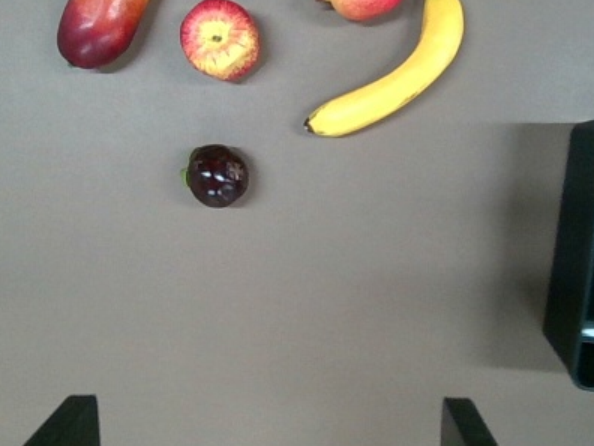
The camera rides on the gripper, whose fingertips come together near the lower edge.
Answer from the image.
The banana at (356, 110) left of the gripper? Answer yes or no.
no
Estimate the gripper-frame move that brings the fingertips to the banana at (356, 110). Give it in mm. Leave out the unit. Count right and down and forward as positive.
(56, -119, 394)
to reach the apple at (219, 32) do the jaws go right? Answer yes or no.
no
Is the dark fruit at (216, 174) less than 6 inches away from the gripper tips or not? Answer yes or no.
no
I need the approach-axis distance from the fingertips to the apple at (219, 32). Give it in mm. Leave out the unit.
368
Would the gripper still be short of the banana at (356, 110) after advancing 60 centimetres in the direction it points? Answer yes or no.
no
